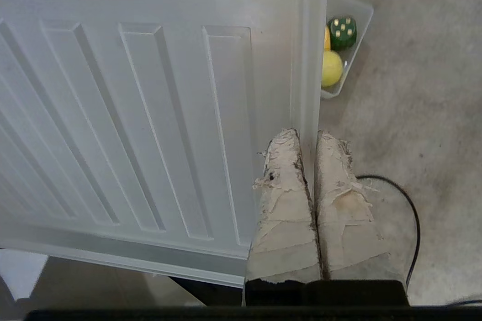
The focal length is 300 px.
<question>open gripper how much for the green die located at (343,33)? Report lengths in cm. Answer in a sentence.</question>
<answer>The width of the green die located at (343,33) is 4.8 centimetres.</answer>
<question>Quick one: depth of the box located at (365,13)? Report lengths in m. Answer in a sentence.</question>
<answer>The distance between the lens and the box located at (365,13) is 0.517 metres.</answer>
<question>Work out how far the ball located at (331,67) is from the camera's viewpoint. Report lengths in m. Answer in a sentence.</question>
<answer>The depth of the ball located at (331,67) is 0.530 metres.</answer>
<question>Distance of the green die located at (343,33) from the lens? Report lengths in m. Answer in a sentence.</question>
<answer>Relative to the camera, the green die located at (343,33) sits at a depth of 0.535 metres.</answer>
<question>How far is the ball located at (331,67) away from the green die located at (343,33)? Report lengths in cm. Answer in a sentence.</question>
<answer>A straight line from the ball located at (331,67) to the green die located at (343,33) would be 7.0 centimetres long.</answer>
